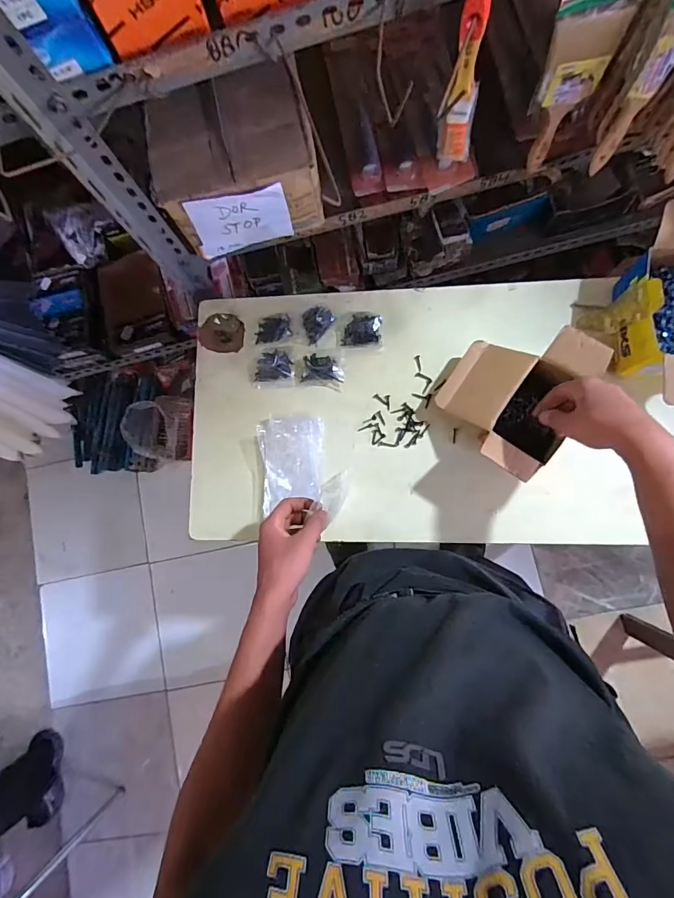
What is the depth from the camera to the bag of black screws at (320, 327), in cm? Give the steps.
Edges: (317, 305), (316, 345)
Physical size parallel to the image plane ≈ 6.3 cm
Size in pixels = √((317 − 316)² + (345 − 305)²) = 40 px
Focal length ≈ 430 px
Depth = focal length × physical size ÷ size in pixels = 430 × 6.3 ÷ 40 = 67.7 cm
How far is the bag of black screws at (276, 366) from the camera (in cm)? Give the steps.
Edges: (253, 367), (295, 367)
Physical size parallel to the image plane ≈ 6.7 cm
Size in pixels = 295 − 253 = 42 px
Depth = focal length × physical size ÷ size in pixels = 430 × 6.7 ÷ 42 = 68.6 cm
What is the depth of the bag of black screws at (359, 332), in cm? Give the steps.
Edges: (337, 330), (381, 330)
Physical size parallel to the image plane ≈ 7.0 cm
Size in pixels = 381 − 337 = 44 px
Depth = focal length × physical size ÷ size in pixels = 430 × 7.0 ÷ 44 = 68.4 cm
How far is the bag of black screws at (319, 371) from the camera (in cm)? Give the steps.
Edges: (295, 373), (344, 373)
Physical size parallel to the image plane ≈ 7.7 cm
Size in pixels = 344 − 295 = 49 px
Depth = focal length × physical size ÷ size in pixels = 430 × 7.7 ÷ 49 = 67.6 cm
